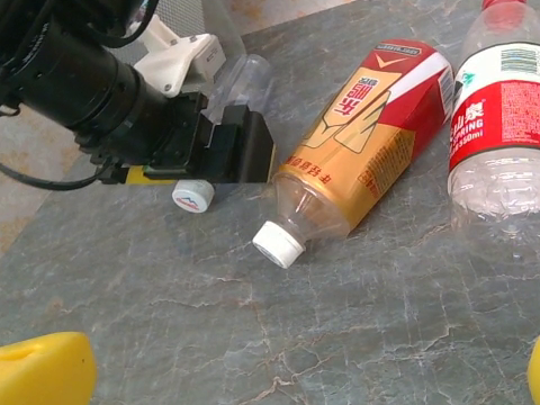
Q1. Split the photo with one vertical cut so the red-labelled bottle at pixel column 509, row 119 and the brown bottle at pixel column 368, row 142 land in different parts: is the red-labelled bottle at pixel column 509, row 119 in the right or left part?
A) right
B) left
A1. A)

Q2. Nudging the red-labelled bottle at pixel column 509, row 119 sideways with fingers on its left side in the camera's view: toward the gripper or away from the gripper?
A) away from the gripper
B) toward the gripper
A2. A)

